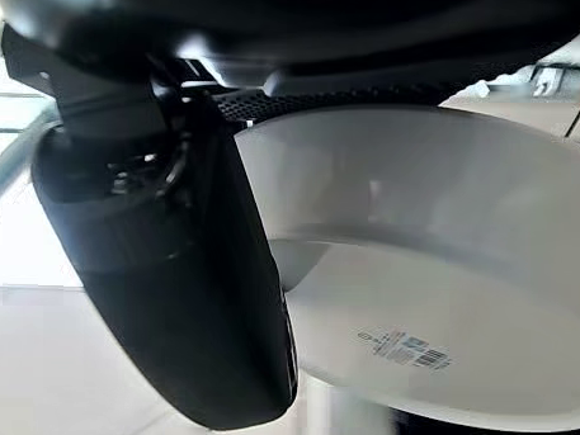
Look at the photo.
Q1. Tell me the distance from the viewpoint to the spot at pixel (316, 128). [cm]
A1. Roughly 10.3 centimetres

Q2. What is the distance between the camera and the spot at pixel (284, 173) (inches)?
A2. Roughly 4.3 inches

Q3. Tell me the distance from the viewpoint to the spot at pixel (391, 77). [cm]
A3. Roughly 6.2 centimetres

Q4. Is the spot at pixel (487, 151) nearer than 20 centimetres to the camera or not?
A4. Yes

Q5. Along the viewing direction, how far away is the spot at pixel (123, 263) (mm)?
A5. Roughly 64 millimetres

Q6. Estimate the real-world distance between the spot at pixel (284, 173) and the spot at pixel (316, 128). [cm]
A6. Roughly 1.5 centimetres

